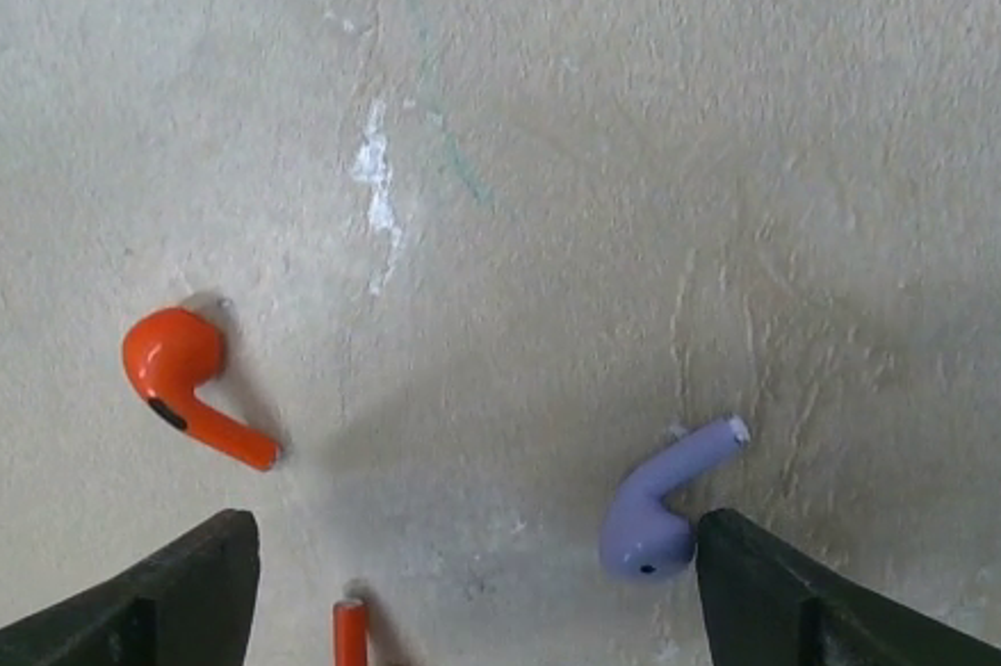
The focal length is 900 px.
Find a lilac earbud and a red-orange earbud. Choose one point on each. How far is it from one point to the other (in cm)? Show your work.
Lilac earbud: at (648, 543), depth: about 14.9 cm
Red-orange earbud: at (174, 345), depth: about 14.9 cm
Difference in the image plane: about 8.6 cm
Depth difference = 14.9 - 14.9 = 0.0 cm
Total distance = sqrt(difference in the image plane^2 + depth difference^2) = sqrt(8.6^2 + 0.0^2) = 8.6 cm
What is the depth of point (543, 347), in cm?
14.7
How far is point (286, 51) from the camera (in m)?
0.138
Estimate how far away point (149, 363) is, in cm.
14.9
